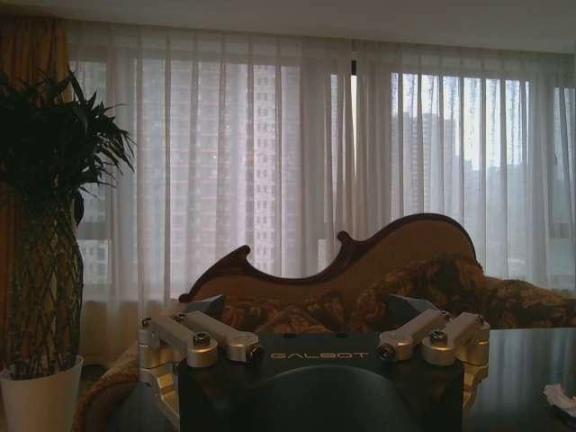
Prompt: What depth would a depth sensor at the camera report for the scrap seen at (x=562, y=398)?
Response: Close to 1.5 feet.

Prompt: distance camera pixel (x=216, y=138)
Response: About 8.3 feet from the camera.

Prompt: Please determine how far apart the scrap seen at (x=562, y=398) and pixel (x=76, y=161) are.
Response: Close to 6.3 feet.

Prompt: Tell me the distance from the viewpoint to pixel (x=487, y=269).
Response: 9.0 feet, roughly.

